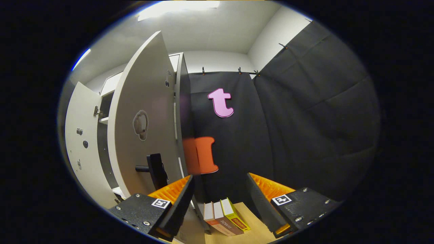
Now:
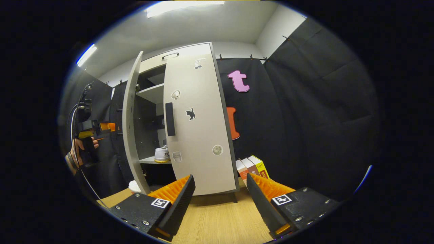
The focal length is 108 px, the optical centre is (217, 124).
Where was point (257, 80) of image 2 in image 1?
[243, 101]
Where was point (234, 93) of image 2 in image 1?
[214, 119]
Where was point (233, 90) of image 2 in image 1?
[213, 115]
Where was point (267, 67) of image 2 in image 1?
[257, 83]
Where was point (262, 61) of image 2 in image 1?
[252, 76]
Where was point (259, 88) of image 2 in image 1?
[245, 112]
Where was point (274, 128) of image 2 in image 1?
[260, 160]
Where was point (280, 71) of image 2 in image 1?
[273, 89]
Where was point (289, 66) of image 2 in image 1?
[284, 84]
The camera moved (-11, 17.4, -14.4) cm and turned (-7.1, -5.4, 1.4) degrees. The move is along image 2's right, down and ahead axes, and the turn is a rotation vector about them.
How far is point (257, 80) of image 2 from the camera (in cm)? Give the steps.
Same point in image 1: (243, 101)
Lens distortion: too large to triangulate
Estimated depth ≈ 98.0 cm
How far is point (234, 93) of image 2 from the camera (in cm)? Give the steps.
Same point in image 1: (214, 119)
Lens distortion: too large to triangulate
Estimated depth ≈ 95.2 cm
